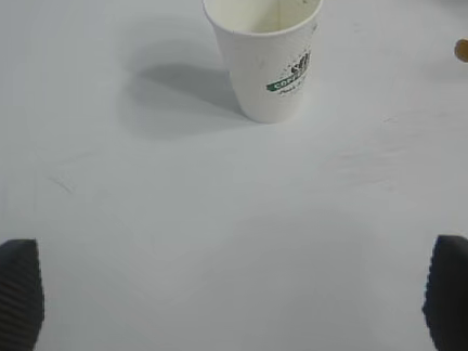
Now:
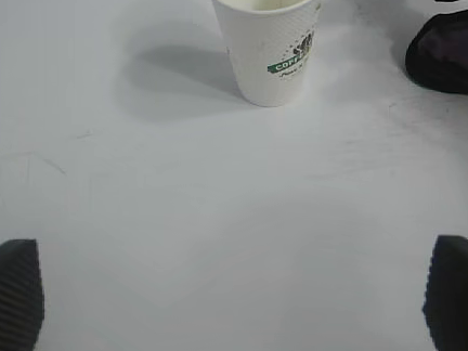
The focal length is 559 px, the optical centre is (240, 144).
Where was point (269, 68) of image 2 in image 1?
[268, 87]
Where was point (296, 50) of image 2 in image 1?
[294, 69]
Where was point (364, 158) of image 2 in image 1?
[363, 173]
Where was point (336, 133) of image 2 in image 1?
[335, 149]
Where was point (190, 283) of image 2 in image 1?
[195, 299]
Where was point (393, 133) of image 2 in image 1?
[391, 148]
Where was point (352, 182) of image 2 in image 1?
[352, 197]
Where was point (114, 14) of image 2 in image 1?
[116, 34]
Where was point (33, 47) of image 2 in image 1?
[37, 68]
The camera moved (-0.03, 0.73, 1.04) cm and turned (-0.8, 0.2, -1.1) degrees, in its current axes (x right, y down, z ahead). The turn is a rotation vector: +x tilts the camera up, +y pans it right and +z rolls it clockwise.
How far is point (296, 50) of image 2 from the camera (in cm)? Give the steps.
Same point in image 1: (294, 69)
Lens distortion: small
Without the rotation = (294, 69) rotated by (0.8, -0.2, 1.1) degrees = (294, 62)
Disparity in y = 62 - 50 = 12 px
Pixels from centre = 62 - 144 = -82 px
Depth = (focal length * move down - pixels from centre * move ahead) / disparity = (559 * 0.73 - (-82) * 1.04) / 12 = (408.07 - (-85.28)) / 12 = 493.35 / 12 = 41.1 cm
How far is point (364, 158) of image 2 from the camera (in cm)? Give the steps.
Same point in image 1: (363, 173)
Lens distortion: small
Without the rotation = (363, 173) rotated by (0.8, -0.2, 1.1) degrees = (360, 167)
Disparity in y = 167 - 158 = 9 px, too small to triangulate
Depth: about 43.9 cm
